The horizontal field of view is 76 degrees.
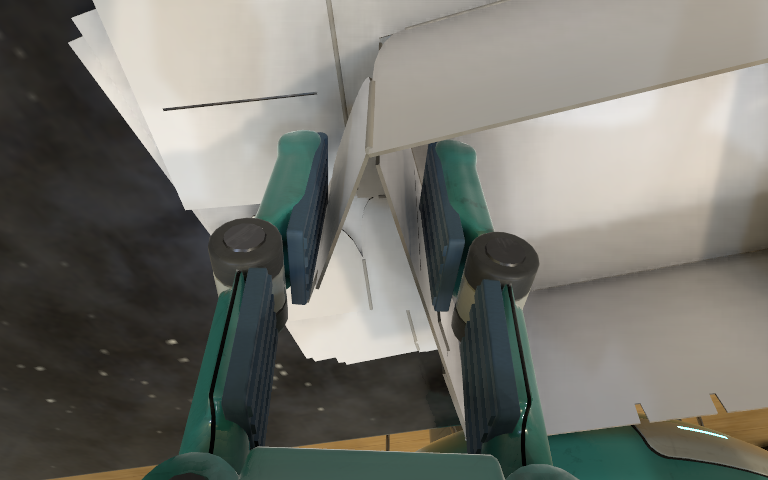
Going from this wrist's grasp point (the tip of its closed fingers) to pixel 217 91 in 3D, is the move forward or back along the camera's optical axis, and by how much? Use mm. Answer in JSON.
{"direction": "forward", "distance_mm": 20}

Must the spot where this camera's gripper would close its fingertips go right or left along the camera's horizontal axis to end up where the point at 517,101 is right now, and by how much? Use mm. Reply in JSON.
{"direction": "right", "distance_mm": 29}

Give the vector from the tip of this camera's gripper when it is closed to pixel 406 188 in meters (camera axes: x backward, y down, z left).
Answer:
(-0.001, -0.003, -0.009)

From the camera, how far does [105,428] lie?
31.1 centimetres

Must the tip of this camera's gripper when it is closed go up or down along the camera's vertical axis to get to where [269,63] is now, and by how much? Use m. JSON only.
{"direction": "up", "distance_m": 0.043}

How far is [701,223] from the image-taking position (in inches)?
7.62

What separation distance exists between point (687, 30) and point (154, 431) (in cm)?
34.0

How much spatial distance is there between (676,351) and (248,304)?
16.3 centimetres

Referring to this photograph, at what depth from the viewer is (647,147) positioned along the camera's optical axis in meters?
0.171

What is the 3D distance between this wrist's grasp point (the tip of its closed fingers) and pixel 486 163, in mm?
58

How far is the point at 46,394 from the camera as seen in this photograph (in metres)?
0.285

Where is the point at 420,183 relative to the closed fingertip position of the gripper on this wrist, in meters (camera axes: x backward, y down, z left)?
(-0.044, -0.010, -0.016)

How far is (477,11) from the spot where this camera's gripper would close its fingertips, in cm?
6.2

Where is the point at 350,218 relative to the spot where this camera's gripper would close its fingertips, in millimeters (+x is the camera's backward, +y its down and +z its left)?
(-58, 2, 11)

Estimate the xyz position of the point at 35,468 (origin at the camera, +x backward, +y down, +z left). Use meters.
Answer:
(-0.349, 0.162, 0.246)

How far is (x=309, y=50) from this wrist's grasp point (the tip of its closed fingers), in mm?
53

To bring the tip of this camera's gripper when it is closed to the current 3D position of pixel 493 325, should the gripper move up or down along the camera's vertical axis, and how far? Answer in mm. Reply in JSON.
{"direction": "down", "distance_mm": 26}

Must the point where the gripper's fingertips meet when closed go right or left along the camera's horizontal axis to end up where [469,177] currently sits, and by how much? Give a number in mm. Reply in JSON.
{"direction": "right", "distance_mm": 24}

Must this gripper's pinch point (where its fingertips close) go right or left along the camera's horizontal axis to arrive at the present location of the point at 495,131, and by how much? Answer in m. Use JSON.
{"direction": "right", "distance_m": 0.040}

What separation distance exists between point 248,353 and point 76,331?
21.3 centimetres
